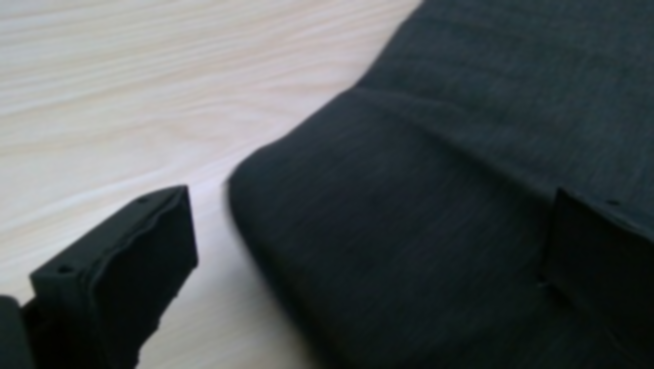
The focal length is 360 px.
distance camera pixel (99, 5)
23.0 cm
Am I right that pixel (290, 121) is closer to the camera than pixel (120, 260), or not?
No
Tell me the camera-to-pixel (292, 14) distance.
23.6 cm
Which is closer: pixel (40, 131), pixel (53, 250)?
Pixel (53, 250)
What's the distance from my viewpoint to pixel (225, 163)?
17.5 cm
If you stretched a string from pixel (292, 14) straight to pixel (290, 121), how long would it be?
9.3 cm
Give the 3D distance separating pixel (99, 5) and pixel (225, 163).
15.3 cm
